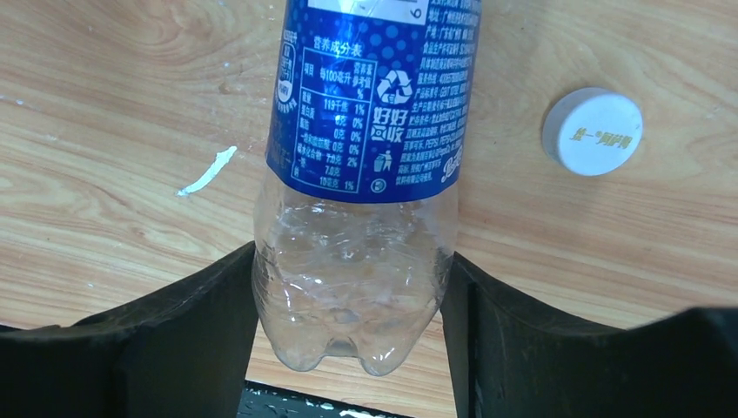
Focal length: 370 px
To be in the horizontal centre of the wrist-camera image, the white cap located at 593,125 would need to be nudged to the left.
toward the label, the camera-relative depth direction for the white cap located at 593,125: closer
compared to the white cap located at 593,125, the label is more to the left in this shot.
